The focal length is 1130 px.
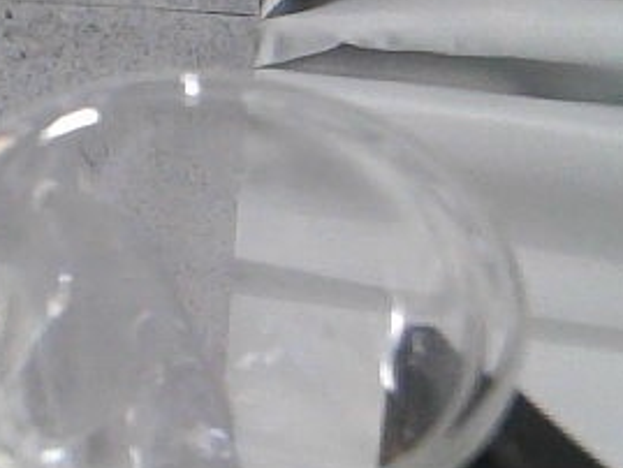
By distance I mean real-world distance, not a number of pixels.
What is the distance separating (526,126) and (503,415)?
437 millimetres

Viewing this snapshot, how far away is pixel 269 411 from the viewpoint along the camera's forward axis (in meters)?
0.12

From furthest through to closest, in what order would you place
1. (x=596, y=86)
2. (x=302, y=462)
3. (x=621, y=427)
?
(x=621, y=427), (x=596, y=86), (x=302, y=462)

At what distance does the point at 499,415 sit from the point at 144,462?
4.7 centimetres

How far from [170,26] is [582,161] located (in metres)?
0.19

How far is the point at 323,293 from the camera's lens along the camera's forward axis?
121 millimetres

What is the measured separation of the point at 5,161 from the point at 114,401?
0.03m

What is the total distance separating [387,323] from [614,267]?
46.0 cm

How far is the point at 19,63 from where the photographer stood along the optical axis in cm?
40.1

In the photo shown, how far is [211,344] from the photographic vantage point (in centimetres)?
11.6

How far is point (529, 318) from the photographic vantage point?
0.58m

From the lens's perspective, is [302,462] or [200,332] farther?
[302,462]

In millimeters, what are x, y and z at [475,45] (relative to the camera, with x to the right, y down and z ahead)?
(76, -87, 526)

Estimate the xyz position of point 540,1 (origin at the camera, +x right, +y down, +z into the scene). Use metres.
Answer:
(0.102, -0.104, 0.512)

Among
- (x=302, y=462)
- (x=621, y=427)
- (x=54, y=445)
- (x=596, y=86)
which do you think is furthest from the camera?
(x=621, y=427)

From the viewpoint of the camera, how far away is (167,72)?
0.50 m

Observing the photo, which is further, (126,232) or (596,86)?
(596,86)

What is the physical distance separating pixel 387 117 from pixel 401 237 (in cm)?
43.0

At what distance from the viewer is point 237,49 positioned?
562 millimetres

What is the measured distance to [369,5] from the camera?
1.798ft

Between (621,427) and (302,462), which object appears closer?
(302,462)

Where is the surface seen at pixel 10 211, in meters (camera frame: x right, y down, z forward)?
(-0.028, -0.002, 0.103)

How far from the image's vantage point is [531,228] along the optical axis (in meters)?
0.56
